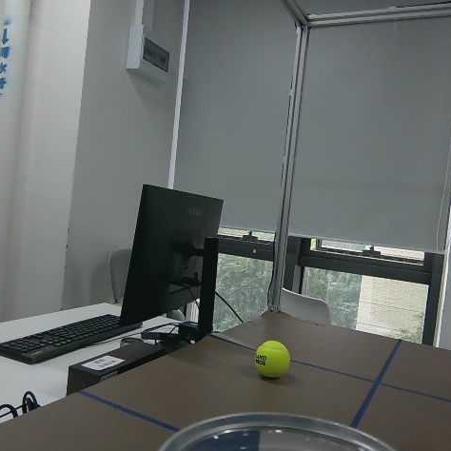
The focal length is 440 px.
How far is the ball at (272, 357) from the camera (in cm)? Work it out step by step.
Real size ≈ 6.7 cm
Endpoints: (272, 341), (272, 377)
Size in pixels = 377 - 341 = 36 px
Distance = focal length * real size / size in pixels = 440 * 6.7 / 36 = 81.9 cm
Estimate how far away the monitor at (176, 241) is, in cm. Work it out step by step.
Real size ≈ 31.1 cm
Endpoints: (167, 312), (184, 192)
Size in pixels = sqrt((184 - 167)^2 + (312 - 192)^2) = 121 px
Distance = focal length * real size / size in pixels = 440 * 31.1 / 121 = 113.1 cm
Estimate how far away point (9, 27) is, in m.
2.21
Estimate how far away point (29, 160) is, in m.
2.30
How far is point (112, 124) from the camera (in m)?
2.42
